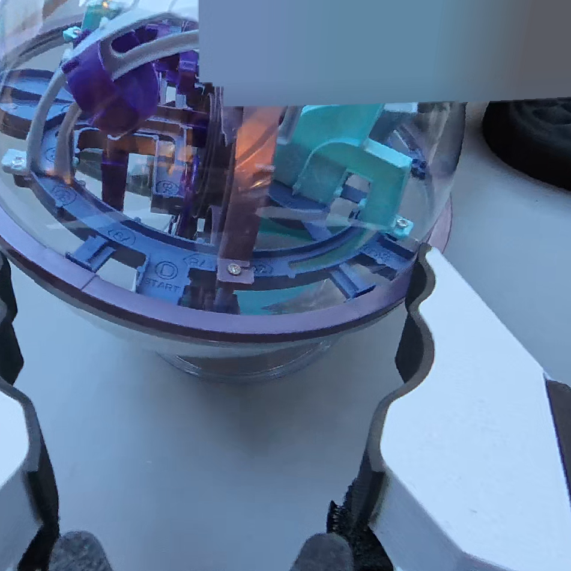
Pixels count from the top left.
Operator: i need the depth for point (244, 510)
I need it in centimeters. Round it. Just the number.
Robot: 18
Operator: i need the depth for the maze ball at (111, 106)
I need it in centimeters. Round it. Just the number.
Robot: 11
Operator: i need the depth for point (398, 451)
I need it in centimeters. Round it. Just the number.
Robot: 8
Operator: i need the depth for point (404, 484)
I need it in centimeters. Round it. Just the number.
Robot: 7
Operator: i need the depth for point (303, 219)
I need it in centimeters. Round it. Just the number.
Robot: 12
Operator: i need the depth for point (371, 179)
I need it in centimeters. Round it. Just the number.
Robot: 13
